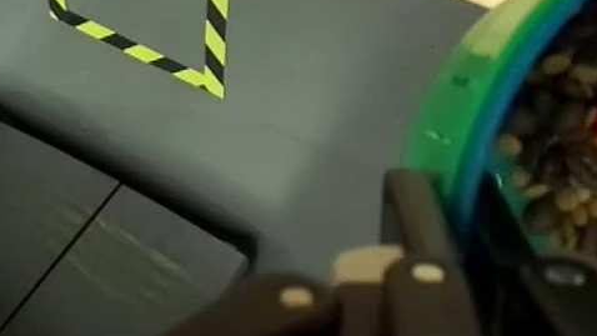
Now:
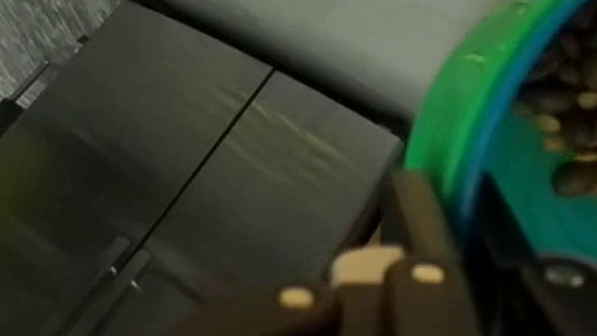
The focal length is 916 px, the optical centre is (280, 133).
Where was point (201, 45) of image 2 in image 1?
[46, 158]
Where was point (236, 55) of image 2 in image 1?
[82, 168]
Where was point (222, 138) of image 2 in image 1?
[64, 253]
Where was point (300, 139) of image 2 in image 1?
[145, 256]
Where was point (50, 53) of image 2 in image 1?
out of view
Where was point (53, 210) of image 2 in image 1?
out of view
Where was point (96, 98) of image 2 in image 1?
out of view
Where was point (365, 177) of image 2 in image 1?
[209, 296]
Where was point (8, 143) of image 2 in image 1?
out of view
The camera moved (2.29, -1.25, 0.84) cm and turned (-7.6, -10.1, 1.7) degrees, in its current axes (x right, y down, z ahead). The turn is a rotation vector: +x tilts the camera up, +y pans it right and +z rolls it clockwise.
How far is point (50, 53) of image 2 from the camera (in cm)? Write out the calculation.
In image 1: out of view, so can't triangulate
Depth ≈ 325.2 cm
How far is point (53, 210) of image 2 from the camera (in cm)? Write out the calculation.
In image 1: out of view, so can't triangulate
Depth ≈ 230.6 cm
